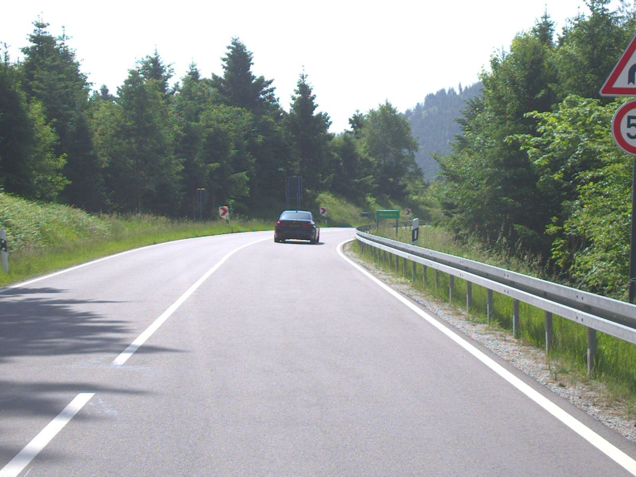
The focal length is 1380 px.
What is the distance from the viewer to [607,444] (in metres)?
8.90

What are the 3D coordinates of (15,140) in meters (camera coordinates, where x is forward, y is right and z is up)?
(57.93, -12.71, 4.08)

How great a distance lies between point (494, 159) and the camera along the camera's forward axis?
166 ft

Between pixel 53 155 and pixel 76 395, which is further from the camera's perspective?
pixel 53 155

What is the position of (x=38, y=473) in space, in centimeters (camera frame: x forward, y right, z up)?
(782, -159, -132)

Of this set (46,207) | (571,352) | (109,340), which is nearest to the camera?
(571,352)

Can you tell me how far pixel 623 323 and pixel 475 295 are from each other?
395 inches

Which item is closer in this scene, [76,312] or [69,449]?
[69,449]

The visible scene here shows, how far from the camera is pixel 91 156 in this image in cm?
7206

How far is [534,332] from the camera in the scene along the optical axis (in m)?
16.1

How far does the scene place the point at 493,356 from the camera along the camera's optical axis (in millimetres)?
13859

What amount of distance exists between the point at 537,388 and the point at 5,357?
5.35 m

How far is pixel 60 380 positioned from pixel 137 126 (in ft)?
226

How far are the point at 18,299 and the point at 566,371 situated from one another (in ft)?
39.0

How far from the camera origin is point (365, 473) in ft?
25.7

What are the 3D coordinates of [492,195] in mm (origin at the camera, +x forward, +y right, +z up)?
(46683, 5871, 1452)

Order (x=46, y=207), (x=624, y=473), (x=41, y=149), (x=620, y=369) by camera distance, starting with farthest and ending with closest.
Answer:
1. (x=41, y=149)
2. (x=46, y=207)
3. (x=620, y=369)
4. (x=624, y=473)

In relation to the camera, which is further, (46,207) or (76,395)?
(46,207)

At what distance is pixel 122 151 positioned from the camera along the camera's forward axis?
256 ft

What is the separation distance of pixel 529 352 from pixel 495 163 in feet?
105

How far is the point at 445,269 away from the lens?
23.9 meters

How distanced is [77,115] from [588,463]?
2685 inches

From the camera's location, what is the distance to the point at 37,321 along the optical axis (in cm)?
1752
